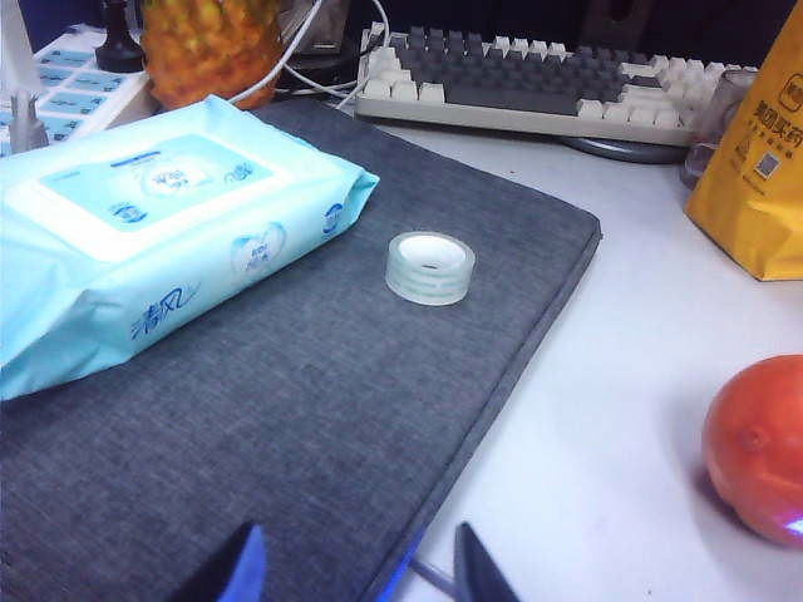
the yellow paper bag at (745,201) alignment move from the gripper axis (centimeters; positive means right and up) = (23, -5)
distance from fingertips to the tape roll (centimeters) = 21
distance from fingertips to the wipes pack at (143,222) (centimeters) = 20
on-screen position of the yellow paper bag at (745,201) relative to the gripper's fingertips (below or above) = above
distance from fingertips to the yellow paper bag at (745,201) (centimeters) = 39
